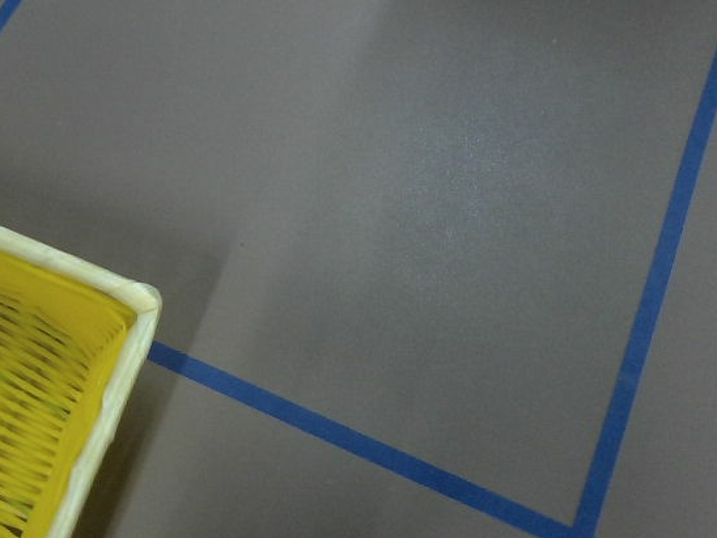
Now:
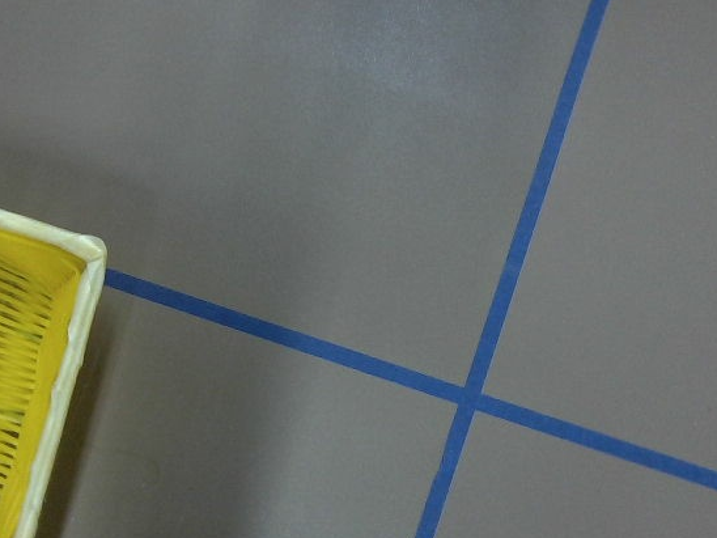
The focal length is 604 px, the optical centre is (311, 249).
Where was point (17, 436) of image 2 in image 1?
[20, 535]
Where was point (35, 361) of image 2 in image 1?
[57, 441]
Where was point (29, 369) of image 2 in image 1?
[48, 450]
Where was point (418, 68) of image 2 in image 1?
[514, 150]
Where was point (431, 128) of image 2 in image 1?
[529, 214]
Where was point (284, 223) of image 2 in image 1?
[358, 306]
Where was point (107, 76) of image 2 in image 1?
[182, 139]
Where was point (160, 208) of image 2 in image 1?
[221, 279]
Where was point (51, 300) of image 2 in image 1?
[88, 369]
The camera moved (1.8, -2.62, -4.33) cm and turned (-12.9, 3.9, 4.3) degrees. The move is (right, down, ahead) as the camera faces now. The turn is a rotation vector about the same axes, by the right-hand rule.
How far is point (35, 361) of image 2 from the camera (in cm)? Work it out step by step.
Same point in image 1: (57, 441)
Lens distortion: small
Corrected for the turn = (57, 441) rotated by (12.9, -3.9, -4.3) degrees = (31, 322)
Shift in y = 322 - 361 = -39 px
Pixels from centre = 322 - 249 = 73 px
Depth = (focal length × move down - pixels from centre × move ahead) / shift = (604 × (-2.62) - 73 × (-4.33)) / (-39) = (-1582.48 - (-316.09)) / (-39) = -1266.39 / (-39) = 32.5 cm
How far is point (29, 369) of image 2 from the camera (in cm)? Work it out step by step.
Same point in image 1: (48, 450)
Lens distortion: small
Corrected for the turn = (48, 450) rotated by (12.9, -3.9, -4.3) degrees = (23, 331)
Shift in y = 331 - 369 = -38 px
Pixels from centre = 331 - 249 = 82 px
Depth = (focal length × move down - pixels from centre × move ahead) / shift = (604 × (-2.62) - 82 × (-4.33)) / (-38) = (-1582.48 - (-355.06)) / (-38) = -1227.42 / (-38) = 32.3 cm
